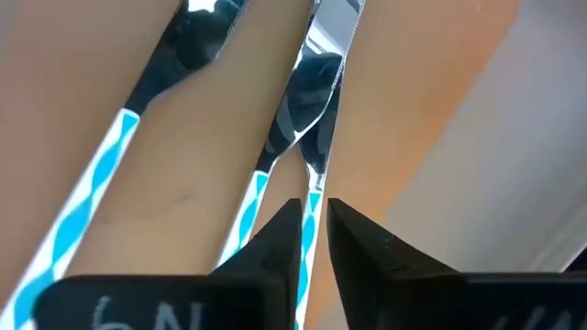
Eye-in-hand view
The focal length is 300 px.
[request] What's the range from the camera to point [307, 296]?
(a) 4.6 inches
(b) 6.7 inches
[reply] (b) 6.7 inches
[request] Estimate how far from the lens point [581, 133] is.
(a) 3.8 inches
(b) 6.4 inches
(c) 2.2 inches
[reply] (b) 6.4 inches
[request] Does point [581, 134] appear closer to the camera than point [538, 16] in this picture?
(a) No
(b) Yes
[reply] (a) No
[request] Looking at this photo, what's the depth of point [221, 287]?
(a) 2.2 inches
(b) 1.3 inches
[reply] (b) 1.3 inches
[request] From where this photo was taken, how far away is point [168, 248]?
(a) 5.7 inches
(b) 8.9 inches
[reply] (a) 5.7 inches
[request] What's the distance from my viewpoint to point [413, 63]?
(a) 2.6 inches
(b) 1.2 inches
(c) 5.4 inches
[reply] (c) 5.4 inches
